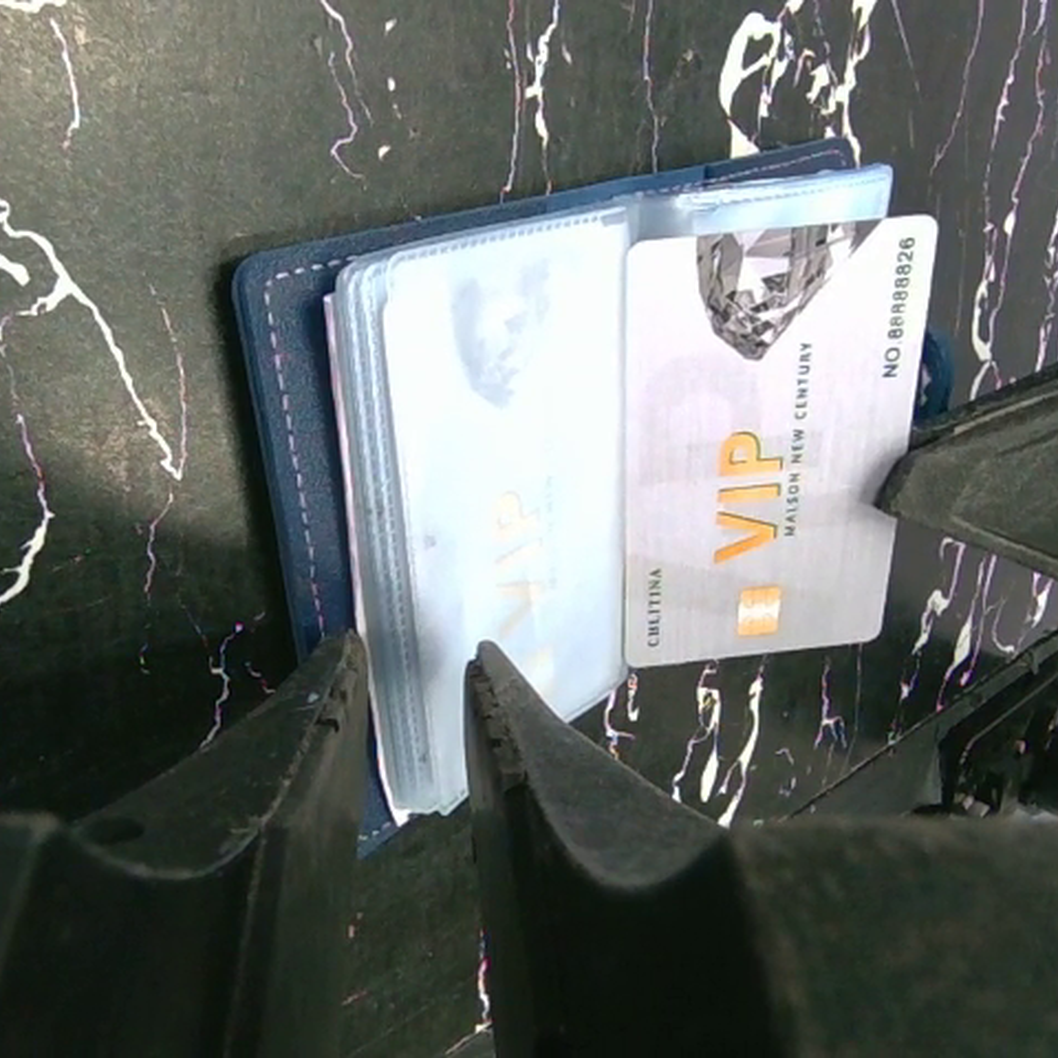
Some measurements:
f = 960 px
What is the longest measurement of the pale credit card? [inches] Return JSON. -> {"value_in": 3.3}
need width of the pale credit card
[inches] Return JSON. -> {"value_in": 2.1}
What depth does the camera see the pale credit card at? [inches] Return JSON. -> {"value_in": 6.6}
